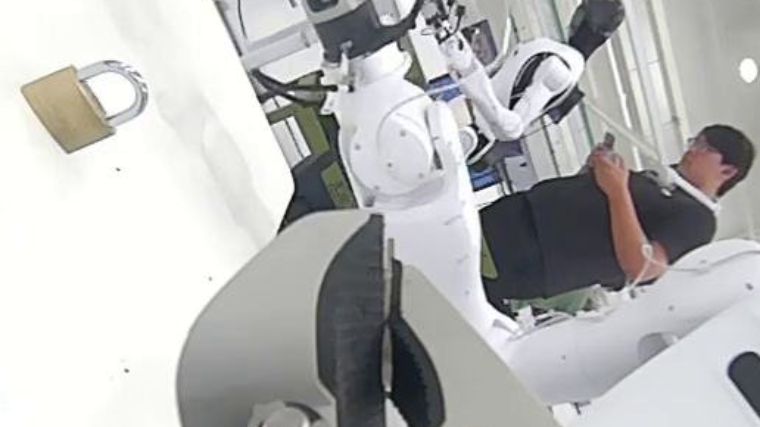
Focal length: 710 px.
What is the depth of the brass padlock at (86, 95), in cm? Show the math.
Actual size ≈ 4.2 cm
Endpoints: (74, 67), (105, 138)
Size in pixels = √((105 − 74)² + (138 − 67)²) = 77 px
Distance = focal length × actual size / size in pixels = 710 × 4.2 / 77 = 38.7 cm
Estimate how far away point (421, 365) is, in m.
0.107
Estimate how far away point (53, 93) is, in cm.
39.6
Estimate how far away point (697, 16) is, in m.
5.397
